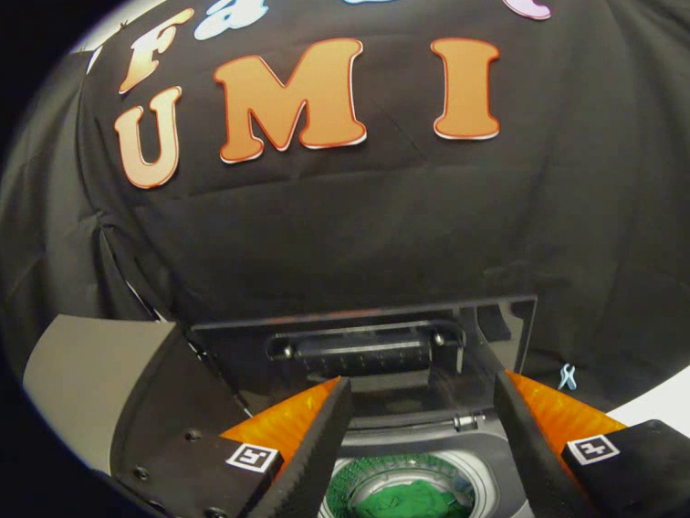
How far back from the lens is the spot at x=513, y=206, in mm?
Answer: 697 millimeters.
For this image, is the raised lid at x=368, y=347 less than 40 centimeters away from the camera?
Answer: Yes.
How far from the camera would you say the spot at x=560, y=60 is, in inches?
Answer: 18.1 inches.
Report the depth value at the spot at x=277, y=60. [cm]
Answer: 55.5 centimeters.
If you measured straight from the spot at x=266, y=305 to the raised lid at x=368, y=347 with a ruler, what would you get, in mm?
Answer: 637 millimeters.
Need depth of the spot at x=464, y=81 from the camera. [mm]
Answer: 557 millimeters.
